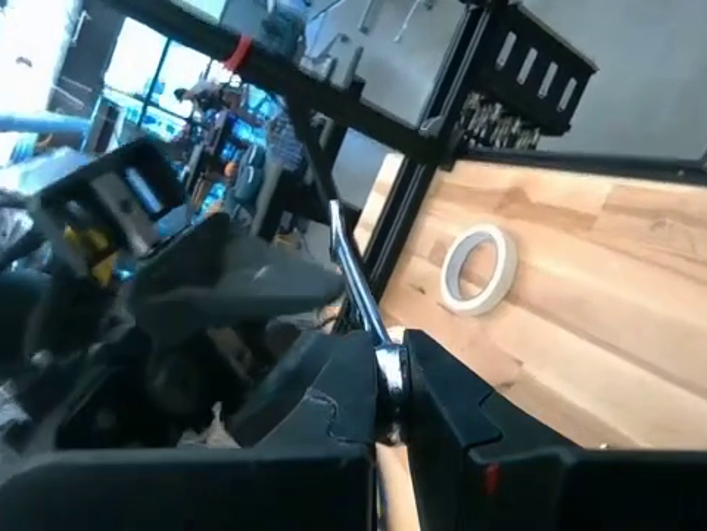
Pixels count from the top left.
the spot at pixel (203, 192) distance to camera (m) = 3.397
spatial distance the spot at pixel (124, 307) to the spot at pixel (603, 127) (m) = 1.626
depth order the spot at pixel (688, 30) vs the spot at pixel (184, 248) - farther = spot at pixel (688, 30)
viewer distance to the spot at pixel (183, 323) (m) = 0.175
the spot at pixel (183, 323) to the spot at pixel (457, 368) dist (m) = 0.123
